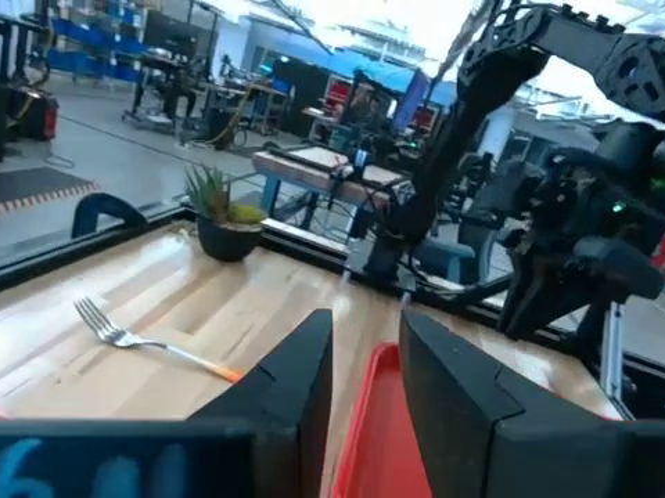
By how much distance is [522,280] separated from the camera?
405 millimetres

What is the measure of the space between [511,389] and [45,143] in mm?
5097

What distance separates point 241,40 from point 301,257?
4619 mm

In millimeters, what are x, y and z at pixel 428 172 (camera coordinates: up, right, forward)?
(117, 148, 690)

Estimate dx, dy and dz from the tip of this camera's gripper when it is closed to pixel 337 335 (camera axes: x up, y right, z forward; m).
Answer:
(-0.091, -0.003, 0.465)

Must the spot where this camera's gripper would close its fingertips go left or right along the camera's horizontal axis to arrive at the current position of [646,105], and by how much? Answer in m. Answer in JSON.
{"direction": "right", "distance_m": 0.238}

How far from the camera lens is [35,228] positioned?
2.639 m

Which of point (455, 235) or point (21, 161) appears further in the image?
point (21, 161)

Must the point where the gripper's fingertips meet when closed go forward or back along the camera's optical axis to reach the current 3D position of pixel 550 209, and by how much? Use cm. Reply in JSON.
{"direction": "forward", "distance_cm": 26.6}

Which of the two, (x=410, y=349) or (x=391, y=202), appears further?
(x=391, y=202)

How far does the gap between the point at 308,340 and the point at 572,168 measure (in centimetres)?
36.9

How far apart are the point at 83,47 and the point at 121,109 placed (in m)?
0.926

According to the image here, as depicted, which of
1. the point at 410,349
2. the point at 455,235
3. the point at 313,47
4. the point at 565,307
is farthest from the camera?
the point at 313,47

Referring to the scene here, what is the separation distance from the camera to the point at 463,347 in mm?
83

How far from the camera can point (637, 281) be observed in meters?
0.311

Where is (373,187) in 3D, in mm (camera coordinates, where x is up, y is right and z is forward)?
(254, 169, 1867)

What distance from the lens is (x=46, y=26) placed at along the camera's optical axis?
416.1 centimetres

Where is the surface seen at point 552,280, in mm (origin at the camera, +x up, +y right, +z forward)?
(-26, 183, 372)

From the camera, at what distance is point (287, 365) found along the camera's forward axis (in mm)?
73

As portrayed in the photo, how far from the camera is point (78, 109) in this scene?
5.253 meters

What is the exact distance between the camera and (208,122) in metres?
5.141

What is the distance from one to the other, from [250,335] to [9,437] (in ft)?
1.604

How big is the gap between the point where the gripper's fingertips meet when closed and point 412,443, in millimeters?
355

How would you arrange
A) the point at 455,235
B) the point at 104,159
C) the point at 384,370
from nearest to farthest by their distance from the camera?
the point at 384,370
the point at 455,235
the point at 104,159

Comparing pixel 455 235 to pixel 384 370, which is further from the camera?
pixel 455 235

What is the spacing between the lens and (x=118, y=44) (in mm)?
4712

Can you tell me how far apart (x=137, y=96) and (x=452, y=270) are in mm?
4667
